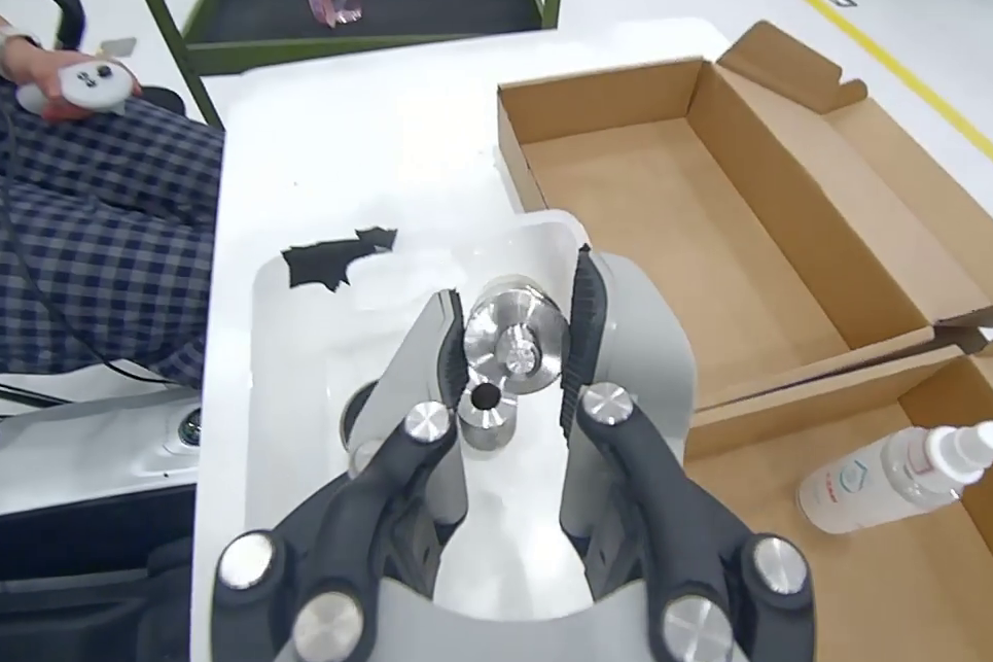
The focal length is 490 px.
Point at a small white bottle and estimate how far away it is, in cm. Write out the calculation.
Pixel: (910, 473)
Opposite edges: (895, 433), (922, 513)
Size in pixels = √((922 - 895)² + (513 - 433)²) = 84 px
Actual size ≈ 3.9 cm
Depth = focal length × actual size / size in pixels = 490 × 3.9 / 84 = 22.8 cm
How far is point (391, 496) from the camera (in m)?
0.076
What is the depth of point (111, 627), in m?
0.497
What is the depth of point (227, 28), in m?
0.921
